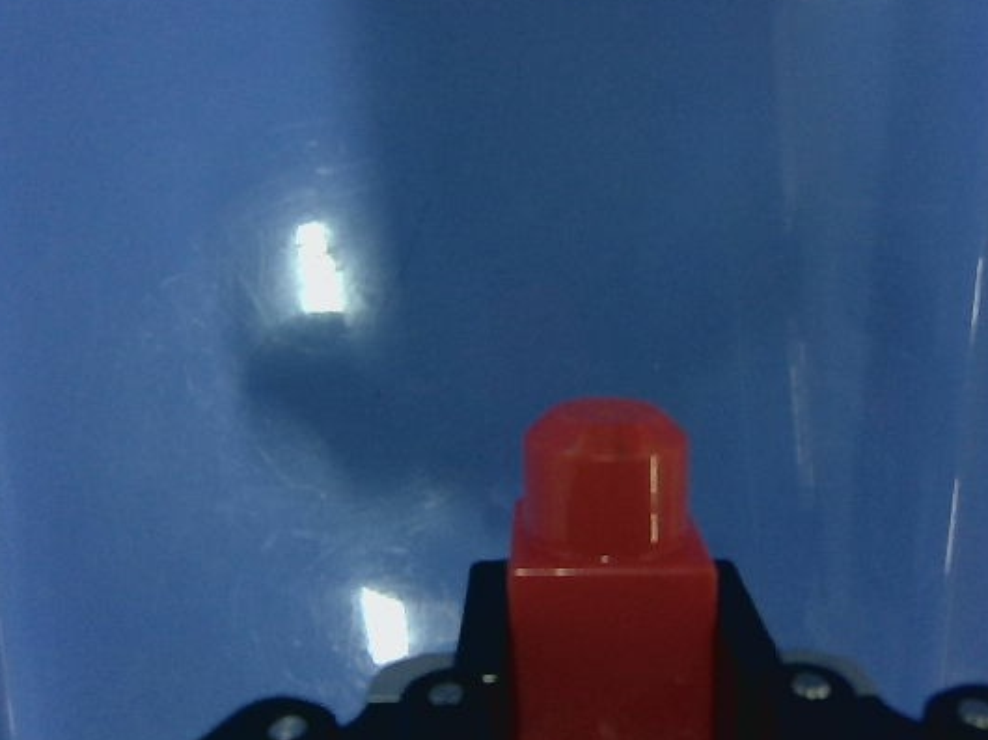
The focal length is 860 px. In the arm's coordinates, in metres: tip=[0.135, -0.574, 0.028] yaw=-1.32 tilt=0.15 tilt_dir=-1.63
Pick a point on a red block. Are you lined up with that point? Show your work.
Red block: at (608, 599)
Spot straight below the gripper: (569, 538)
Offset right in the picture ≈ -0.005 m, after correcting for the viewing angle (in raw pixels, the point is right of the landing spot)
Offset up in the picture ≈ 0.018 m, after correcting for the viewing angle (in raw pixels, the point is below the landing spot)
Picture right, in the arm's axes = (cos(yaw), sin(yaw)) = (cos(-1.32), sin(-1.32)) = (0.248, -0.969)
Picture up, in the arm's axes = (-sin(yaw), cos(yaw)) = (0.969, 0.248)
Move = offset right × picture right + offset up × picture up = -0.005 × (0.248, -0.969) + 0.018 × (0.969, 0.248) = (0.016, 0.009) m
Goal = tip + move = (0.135, -0.574) + (0.016, 0.009) = (0.151, -0.565) m
Length of the move = √(0.016² + 0.009²) = 0.018 m
Lined up (within 0.02 m)? 0.018 < 0.02, so yes
